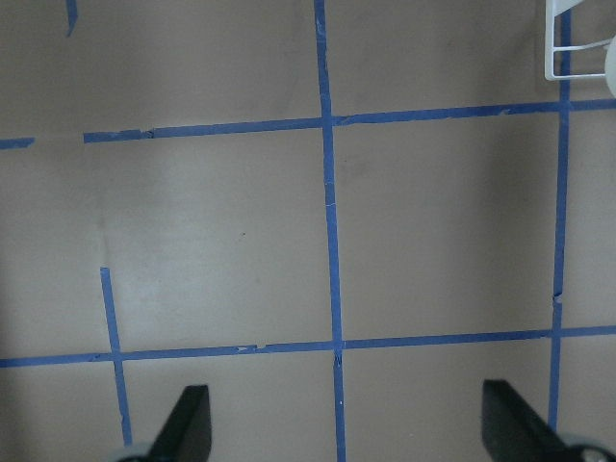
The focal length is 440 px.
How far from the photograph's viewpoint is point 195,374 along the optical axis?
50.0 centimetres

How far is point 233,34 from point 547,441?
0.432 m

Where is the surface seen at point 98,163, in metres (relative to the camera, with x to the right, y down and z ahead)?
(-0.223, -0.067, 0.461)

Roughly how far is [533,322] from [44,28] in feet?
1.945

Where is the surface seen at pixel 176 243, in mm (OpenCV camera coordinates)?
(-146, 16, 475)

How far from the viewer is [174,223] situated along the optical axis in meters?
0.471

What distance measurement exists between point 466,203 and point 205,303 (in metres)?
0.298

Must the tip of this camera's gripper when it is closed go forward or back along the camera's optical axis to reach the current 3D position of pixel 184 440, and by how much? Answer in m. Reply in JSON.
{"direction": "back", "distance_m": 0.044}

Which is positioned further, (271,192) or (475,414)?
(475,414)

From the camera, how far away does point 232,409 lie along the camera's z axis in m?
0.506

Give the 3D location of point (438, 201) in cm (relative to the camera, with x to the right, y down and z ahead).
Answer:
(13.0, -2.7, 46.4)

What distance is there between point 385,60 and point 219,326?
0.330m

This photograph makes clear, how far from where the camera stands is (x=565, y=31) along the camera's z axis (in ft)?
1.425

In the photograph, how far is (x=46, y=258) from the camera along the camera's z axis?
47.9cm

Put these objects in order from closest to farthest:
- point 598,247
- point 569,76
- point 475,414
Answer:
point 569,76, point 598,247, point 475,414

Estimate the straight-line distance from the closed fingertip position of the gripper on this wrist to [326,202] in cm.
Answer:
31.8

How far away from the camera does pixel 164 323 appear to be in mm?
490

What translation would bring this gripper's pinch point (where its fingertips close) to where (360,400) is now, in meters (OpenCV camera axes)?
(0.042, 0.136, 0.343)

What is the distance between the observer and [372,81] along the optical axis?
17.53 inches

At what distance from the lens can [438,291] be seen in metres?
0.481

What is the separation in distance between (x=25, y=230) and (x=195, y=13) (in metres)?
0.289

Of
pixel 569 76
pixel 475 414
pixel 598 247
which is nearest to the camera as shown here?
pixel 569 76

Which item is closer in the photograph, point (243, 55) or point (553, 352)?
point (243, 55)

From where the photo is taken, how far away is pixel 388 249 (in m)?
0.474

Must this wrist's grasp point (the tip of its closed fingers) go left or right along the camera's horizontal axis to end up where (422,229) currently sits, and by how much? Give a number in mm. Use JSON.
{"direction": "right", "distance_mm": 104}

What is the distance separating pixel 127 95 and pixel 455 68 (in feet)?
1.085
